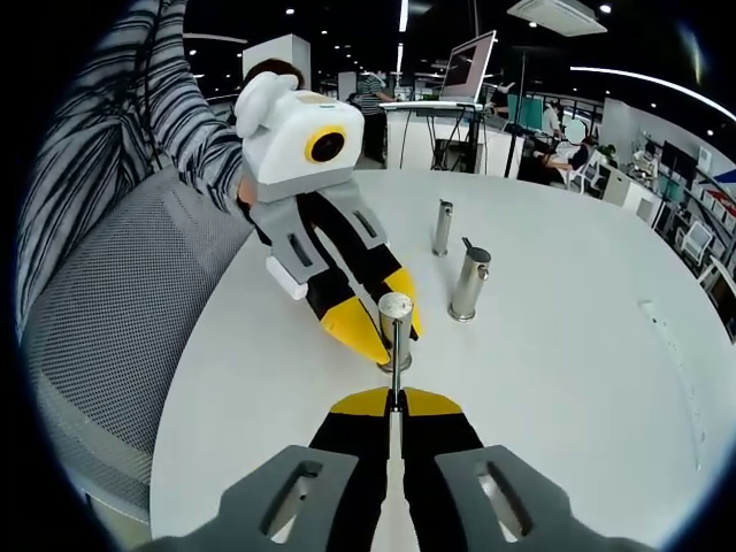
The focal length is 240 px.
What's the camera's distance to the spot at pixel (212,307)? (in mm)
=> About 213 millimetres.
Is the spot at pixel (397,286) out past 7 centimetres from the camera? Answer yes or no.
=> Yes.
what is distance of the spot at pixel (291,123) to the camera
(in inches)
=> Looks like 4.0 inches.
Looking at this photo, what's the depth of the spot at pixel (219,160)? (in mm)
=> That's 156 millimetres.
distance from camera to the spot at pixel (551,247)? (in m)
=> The camera is 0.295 metres from the spot at pixel (551,247).
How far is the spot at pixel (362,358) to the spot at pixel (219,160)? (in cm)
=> About 20.7 centimetres.
